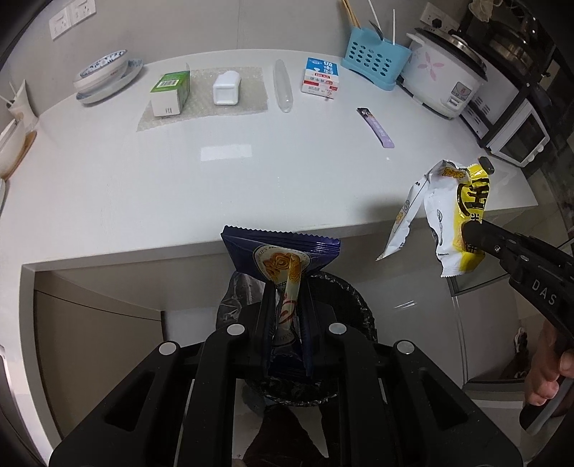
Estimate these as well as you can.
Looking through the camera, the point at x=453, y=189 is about 14 cm away.
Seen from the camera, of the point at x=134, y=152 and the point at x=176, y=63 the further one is the point at x=176, y=63.
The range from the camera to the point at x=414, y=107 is 43 cm.
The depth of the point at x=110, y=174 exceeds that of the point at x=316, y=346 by 16 cm.
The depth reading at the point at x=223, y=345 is 7 cm.
